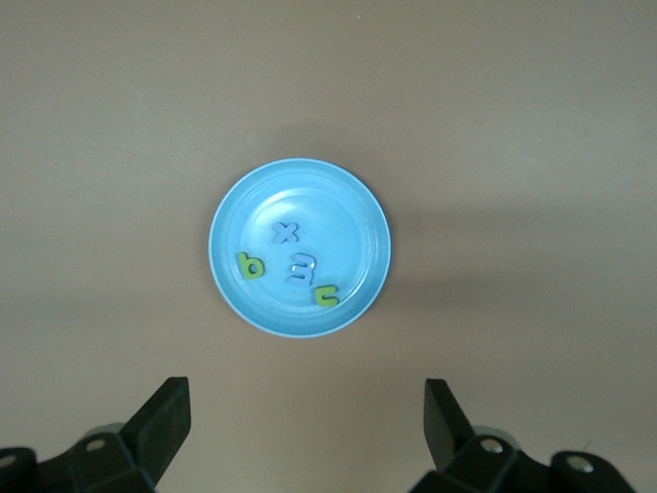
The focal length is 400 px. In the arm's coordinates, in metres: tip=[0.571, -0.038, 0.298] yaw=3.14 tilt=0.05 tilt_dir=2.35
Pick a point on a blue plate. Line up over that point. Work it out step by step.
Blue plate: pixel (300, 245)
Spot straight below the gripper: (314, 273)
Offset right in the image: about -0.016 m
Offset up in the image: about 0.032 m
Image right, in the arm's axes = (cos(yaw), sin(yaw)) = (cos(3.14), sin(3.14)) = (-1.000, 0.002)
Image up, in the arm's axes = (-sin(yaw), cos(yaw)) = (-0.002, -1.000)
Move = offset right * image right + offset up * image up = -0.016 * (-1.000, 0.002) + 0.032 * (-0.002, -1.000) = (0.016, -0.032) m
Goal = tip + move = (0.571, -0.038) + (0.016, -0.032) = (0.587, -0.070) m
Distance to move = sqrt(0.016^2 + (-0.032)^2) = 0.036 m
Lined up already (within 0.02 m)? 0.036 >= 0.02, so no
